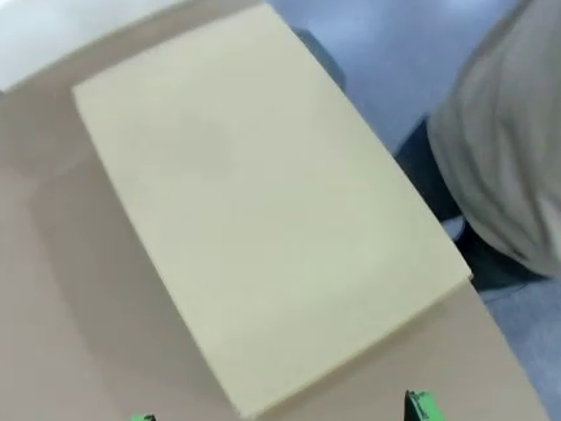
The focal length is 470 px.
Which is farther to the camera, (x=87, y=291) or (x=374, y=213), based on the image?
(x=87, y=291)

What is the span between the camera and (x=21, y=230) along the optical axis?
1.613ft

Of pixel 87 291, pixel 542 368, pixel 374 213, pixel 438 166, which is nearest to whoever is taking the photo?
pixel 374 213

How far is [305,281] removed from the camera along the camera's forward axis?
0.358 meters

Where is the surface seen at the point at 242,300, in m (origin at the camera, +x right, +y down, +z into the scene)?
(-0.029, 0.067, 0.351)

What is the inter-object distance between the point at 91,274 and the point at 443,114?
0.526 meters

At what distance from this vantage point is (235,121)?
41.0 cm

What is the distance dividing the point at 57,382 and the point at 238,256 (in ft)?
0.820

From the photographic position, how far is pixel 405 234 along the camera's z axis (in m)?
0.376

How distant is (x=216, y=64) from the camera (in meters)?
0.432

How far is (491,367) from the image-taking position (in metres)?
0.451

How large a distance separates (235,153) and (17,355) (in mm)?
317

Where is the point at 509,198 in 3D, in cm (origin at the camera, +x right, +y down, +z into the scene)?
(29.0, -2.0, 55.6)

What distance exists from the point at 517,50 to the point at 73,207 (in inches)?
21.74

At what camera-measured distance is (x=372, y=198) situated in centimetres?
38.7

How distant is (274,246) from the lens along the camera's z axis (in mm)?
368

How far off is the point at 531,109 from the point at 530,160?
0.061 meters

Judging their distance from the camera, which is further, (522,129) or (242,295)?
(522,129)

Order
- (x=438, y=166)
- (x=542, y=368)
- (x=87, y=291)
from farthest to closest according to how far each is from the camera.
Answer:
(x=542, y=368), (x=438, y=166), (x=87, y=291)

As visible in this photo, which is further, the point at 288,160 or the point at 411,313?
the point at 288,160

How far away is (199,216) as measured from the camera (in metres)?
0.375

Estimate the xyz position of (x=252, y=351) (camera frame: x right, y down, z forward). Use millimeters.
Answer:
(-21, 103, 336)

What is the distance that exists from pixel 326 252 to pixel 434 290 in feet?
0.300
